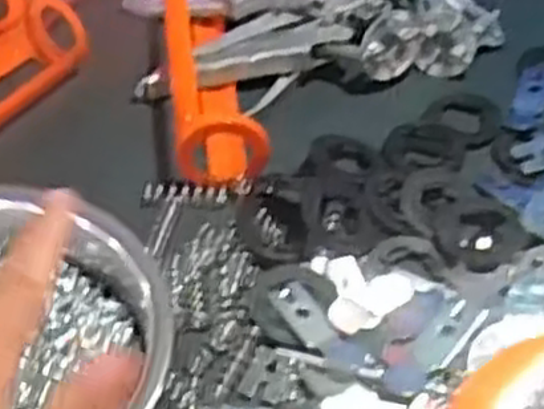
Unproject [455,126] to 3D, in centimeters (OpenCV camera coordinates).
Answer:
(11.3, -4.7, 61.0)

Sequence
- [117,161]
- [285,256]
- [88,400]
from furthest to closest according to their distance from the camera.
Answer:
[117,161] → [285,256] → [88,400]

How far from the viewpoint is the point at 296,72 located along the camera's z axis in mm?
633

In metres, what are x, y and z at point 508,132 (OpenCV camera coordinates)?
(0.145, -0.043, 0.608)

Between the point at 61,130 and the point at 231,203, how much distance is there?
0.123 metres

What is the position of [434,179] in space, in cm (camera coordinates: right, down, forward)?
(9.2, -1.3, 56.1)

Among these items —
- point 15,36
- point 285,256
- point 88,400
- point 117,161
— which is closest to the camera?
point 88,400

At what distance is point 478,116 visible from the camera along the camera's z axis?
0.619m

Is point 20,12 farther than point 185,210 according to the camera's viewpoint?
Yes

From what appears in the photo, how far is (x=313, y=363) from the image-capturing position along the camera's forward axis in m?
0.475

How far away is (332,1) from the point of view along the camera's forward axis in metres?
0.648

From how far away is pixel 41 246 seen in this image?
31.1 centimetres

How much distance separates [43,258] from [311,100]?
0.398 meters

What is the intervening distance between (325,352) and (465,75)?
0.252 metres

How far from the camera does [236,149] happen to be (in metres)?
0.595

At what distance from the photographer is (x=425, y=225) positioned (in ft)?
1.766

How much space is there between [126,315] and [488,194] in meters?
0.221

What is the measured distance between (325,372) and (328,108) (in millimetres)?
267

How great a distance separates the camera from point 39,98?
617 mm

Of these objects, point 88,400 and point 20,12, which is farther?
point 20,12

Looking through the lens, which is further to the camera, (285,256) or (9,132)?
(9,132)

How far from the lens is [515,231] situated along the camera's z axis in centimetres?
53.0

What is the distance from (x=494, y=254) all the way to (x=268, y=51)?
206mm
